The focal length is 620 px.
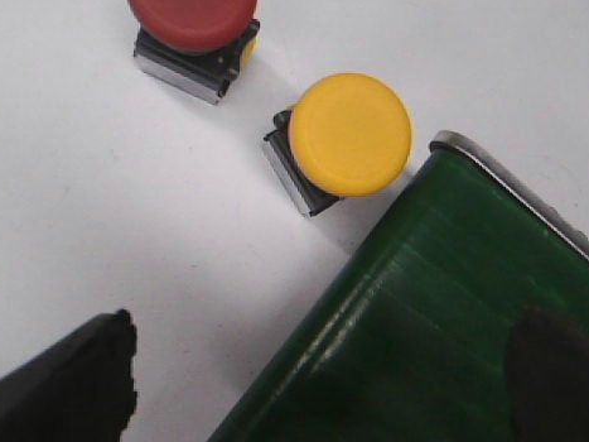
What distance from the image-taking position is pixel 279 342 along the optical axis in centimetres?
26.0

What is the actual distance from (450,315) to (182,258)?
0.112 m

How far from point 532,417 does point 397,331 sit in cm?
9.1

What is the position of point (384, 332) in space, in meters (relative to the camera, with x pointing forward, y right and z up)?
(0.195, 0.028, -0.035)

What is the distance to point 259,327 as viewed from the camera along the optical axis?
0.259m

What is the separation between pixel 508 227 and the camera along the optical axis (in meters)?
0.203

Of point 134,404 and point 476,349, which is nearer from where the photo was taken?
point 134,404

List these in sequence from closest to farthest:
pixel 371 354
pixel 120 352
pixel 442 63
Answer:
pixel 120 352
pixel 371 354
pixel 442 63

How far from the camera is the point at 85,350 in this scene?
0.315 feet

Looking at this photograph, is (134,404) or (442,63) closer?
(134,404)

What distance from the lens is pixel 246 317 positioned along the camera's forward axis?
258 mm

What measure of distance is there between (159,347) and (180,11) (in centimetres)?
13.2

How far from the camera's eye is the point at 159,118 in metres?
0.258

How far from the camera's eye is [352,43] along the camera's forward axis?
0.274 m

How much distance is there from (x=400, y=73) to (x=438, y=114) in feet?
0.082

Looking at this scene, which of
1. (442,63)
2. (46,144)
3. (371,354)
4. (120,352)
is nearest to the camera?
(120,352)

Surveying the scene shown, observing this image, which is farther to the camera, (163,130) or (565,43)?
(565,43)

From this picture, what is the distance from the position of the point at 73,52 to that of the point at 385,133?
13.7 cm

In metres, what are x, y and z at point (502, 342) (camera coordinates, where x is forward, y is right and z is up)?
(0.201, 0.068, -0.040)

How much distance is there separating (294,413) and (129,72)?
0.152m

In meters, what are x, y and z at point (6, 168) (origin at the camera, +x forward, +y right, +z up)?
(0.247, -0.110, 0.020)

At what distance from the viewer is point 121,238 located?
252mm

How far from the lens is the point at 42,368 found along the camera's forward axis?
0.092 m
